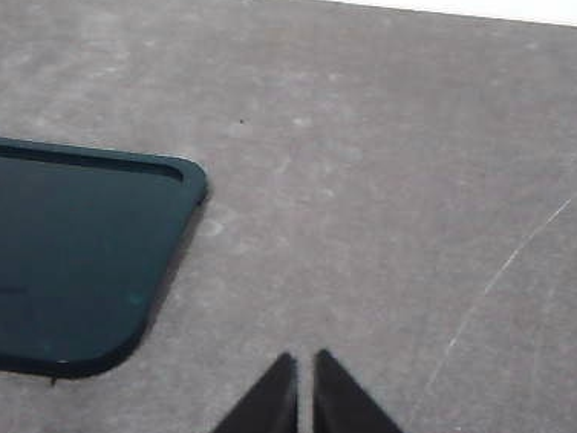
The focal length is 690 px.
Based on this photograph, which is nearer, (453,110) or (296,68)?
(453,110)

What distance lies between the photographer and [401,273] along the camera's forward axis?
1.104 ft

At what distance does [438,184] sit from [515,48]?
0.889ft

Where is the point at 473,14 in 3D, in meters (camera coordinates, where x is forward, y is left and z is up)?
(0.676, -0.182, 0.199)

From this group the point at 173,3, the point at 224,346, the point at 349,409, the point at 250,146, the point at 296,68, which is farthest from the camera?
the point at 173,3

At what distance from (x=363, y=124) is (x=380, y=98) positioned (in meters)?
0.048

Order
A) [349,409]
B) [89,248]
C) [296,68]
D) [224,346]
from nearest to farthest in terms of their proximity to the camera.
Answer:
[349,409]
[224,346]
[89,248]
[296,68]

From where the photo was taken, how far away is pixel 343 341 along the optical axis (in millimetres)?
294

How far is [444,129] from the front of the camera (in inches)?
18.47

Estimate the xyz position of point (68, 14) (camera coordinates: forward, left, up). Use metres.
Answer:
(0.604, 0.191, 0.176)

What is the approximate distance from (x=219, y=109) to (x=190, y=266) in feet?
0.571

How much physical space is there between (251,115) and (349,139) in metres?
0.071

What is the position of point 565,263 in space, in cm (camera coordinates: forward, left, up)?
(35.1, -14.1, -2.4)

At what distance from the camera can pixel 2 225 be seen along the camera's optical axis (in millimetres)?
341

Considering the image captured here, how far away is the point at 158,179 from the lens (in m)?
0.385

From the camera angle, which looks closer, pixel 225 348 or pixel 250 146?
pixel 225 348

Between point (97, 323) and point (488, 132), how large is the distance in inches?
11.88

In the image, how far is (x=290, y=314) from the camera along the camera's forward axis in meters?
0.306

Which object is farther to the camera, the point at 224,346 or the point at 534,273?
the point at 534,273

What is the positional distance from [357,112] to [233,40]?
0.156 m

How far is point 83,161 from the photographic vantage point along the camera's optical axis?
0.394m

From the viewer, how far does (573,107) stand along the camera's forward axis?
1.682ft

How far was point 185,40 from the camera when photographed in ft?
1.886
